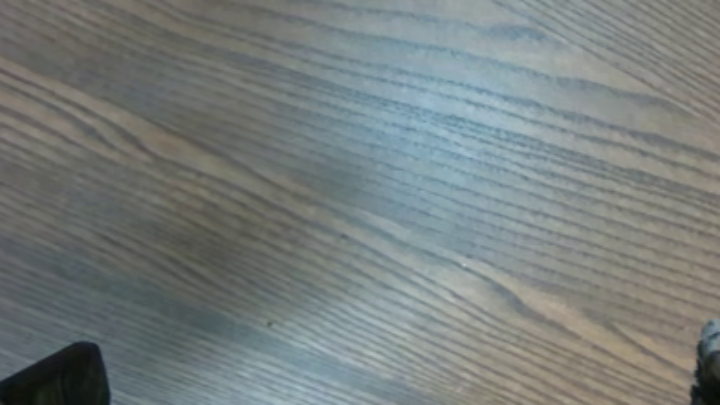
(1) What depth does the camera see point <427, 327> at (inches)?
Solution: Roughly 11.9 inches.
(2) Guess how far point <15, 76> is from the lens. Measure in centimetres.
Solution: Maybe 26.6 centimetres.
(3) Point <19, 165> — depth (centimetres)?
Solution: Around 27.1 centimetres.
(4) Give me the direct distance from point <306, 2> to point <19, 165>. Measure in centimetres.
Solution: roughly 14.5 centimetres
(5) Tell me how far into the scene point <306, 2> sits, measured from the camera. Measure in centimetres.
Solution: 27.5 centimetres from the camera.
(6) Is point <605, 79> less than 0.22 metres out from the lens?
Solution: nope
